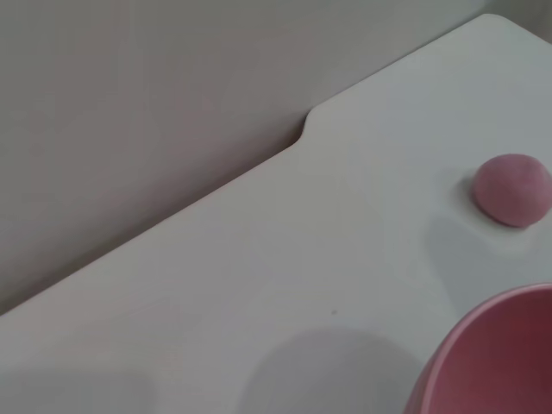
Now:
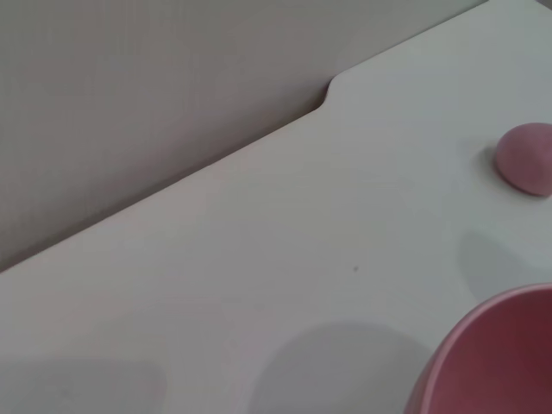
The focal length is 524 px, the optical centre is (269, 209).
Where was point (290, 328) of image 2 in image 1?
[267, 378]
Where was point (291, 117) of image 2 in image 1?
[270, 151]
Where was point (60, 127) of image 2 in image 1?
[26, 184]
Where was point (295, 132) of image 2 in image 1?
[272, 168]
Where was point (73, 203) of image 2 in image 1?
[44, 254]
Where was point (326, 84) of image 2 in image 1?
[303, 117]
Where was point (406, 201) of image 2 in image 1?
[385, 237]
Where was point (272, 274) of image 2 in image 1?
[248, 321]
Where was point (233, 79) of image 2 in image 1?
[206, 121]
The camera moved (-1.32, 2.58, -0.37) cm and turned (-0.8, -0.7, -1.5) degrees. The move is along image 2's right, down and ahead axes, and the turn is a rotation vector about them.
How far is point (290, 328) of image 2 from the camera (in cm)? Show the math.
In image 1: (267, 378)
Lens distortion: small
Corrected for the turn = (267, 378) rotated by (0.8, 0.7, 1.5) degrees = (269, 370)
Parallax in y = 370 - 328 = 42 px
Pixels from centre = 370 - 209 = 161 px
Depth = (focal length × move down - pixels from centre × move ahead) / parallax = (524 × 2.58 - 161 × (-0.37)) / 42 = (1351.92 - (-59.57)) / 42 = 1411.49 / 42 = 33.6 cm
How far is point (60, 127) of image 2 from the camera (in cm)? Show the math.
In image 1: (26, 184)
Lens distortion: small
Corrected for the turn = (26, 184) rotated by (0.8, 0.7, 1.5) degrees = (34, 171)
Parallax in y = 171 - 127 = 44 px
Pixels from centre = 171 - 209 = -38 px
Depth = (focal length × move down - pixels from centre × move ahead) / parallax = (524 × 2.58 - (-38) × (-0.37)) / 44 = (1351.92 - 14.06) / 44 = 1337.86 / 44 = 30.4 cm
